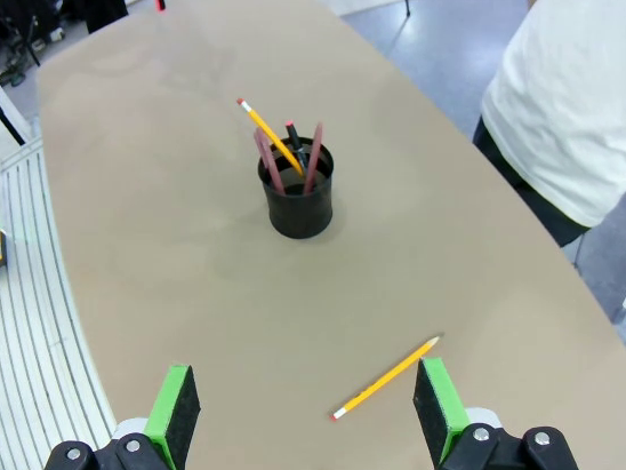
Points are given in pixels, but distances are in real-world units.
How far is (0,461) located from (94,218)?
0.470 meters

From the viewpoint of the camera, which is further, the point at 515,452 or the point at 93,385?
the point at 93,385

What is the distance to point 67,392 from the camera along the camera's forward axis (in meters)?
0.555

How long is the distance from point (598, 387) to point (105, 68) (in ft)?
3.194

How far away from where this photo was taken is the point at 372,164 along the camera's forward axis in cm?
56.9

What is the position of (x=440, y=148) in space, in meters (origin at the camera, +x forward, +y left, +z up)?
(0.578, -0.185, 0.127)

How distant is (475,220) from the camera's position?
1.714ft

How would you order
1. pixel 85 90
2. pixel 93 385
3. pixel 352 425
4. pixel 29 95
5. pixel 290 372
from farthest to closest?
pixel 29 95 → pixel 85 90 → pixel 93 385 → pixel 290 372 → pixel 352 425

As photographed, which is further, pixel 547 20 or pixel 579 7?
pixel 547 20

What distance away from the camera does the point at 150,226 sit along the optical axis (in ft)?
1.755

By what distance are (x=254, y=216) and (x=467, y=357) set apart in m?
0.317

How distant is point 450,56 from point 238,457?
2.262 metres

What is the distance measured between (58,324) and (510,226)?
2.382 feet

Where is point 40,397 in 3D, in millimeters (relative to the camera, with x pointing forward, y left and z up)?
(550, 454, -266)

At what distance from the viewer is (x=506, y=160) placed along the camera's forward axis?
0.731 meters

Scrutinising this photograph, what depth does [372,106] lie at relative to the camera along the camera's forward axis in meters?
0.619

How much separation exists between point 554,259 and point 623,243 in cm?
151.6

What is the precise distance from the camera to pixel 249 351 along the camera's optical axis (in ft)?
1.488

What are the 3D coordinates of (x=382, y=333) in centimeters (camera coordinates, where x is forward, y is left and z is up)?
(45.9, -7.9, -11.1)

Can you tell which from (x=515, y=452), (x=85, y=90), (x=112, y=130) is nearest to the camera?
(x=515, y=452)

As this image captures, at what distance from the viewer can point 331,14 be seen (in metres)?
0.746

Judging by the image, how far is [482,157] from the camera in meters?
0.569
